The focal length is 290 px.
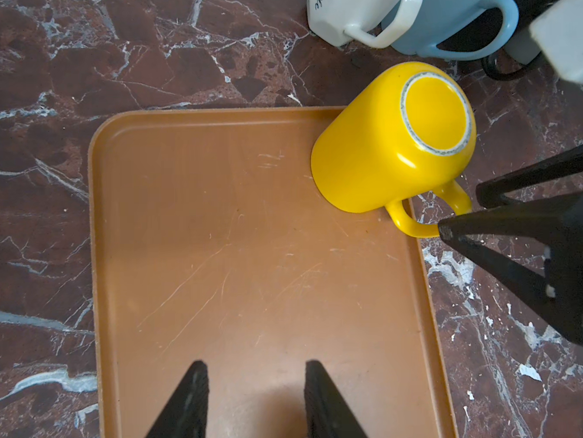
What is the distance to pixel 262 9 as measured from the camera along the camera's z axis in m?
0.279

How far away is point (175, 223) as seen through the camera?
222mm

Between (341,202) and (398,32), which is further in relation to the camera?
(341,202)

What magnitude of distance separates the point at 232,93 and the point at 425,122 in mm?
160

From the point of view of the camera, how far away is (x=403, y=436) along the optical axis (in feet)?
0.860

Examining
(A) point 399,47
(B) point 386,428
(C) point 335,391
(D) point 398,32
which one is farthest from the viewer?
(A) point 399,47

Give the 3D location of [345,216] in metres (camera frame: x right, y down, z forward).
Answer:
(0.046, -0.002, 0.273)

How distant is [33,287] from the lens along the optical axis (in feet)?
0.613

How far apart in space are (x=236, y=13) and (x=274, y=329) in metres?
0.270

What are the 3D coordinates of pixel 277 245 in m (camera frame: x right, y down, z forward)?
(-0.014, 0.021, 0.247)

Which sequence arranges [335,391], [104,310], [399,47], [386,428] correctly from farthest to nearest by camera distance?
[399,47] > [386,428] > [104,310] > [335,391]

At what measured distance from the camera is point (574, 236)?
0.132 meters

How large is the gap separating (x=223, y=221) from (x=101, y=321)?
0.110 m

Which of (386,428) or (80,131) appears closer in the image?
(80,131)

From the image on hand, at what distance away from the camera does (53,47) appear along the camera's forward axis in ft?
0.693

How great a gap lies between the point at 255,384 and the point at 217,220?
12.3 cm

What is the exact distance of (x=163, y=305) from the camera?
0.692 feet

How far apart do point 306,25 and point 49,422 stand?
0.375 m

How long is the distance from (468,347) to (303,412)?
173mm

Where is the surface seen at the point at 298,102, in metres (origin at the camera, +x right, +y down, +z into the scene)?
(0.004, -0.104, 0.278)

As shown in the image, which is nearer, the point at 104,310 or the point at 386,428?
the point at 104,310

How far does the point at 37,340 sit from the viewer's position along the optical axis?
0.604ft

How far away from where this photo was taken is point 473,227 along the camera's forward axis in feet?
0.596
